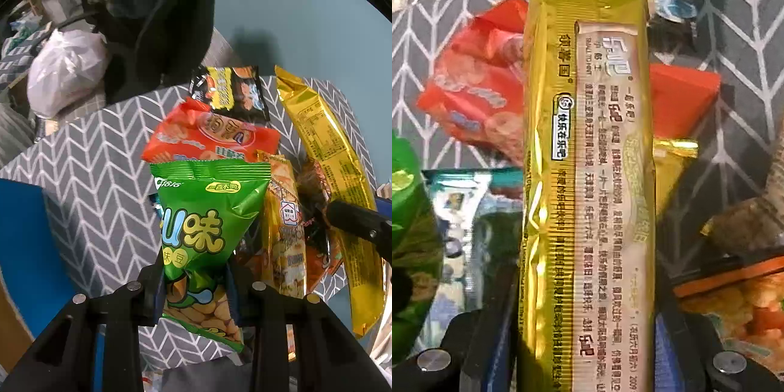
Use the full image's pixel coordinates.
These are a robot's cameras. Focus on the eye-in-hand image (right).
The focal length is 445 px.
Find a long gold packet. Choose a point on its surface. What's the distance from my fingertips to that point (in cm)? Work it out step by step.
Where the fingertips would meet: at (582, 291), depth ≈ 12.9 cm
Long gold packet: at (591, 250), depth ≈ 9.8 cm
Ahead = object depth - fingertip depth = 9.8 - 12.9 = -3.1 cm
Right of the fingertips ≈ 0.2 cm
Down from the fingertips ≈ -1.8 cm
Distance = √(ahead² + right² + down²) = √((-3.1)² + 0.2² + (-1.8)²) = 3.6 cm
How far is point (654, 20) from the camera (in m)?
0.222
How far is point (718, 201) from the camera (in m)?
0.218
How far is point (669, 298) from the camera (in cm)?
9.9
